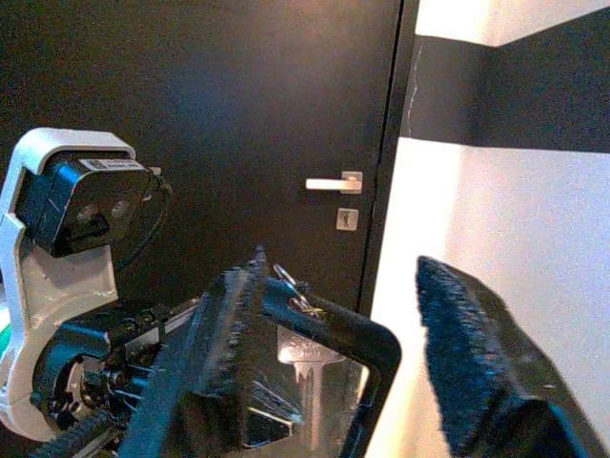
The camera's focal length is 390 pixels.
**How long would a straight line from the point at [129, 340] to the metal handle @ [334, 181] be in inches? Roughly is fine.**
around 30 inches

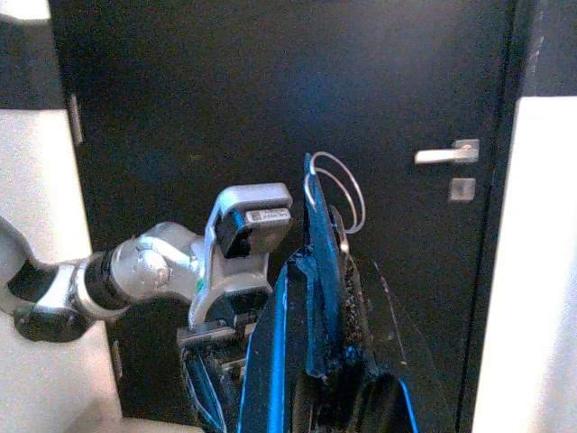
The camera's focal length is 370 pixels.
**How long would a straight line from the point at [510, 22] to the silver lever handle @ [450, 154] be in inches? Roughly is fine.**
around 11 inches

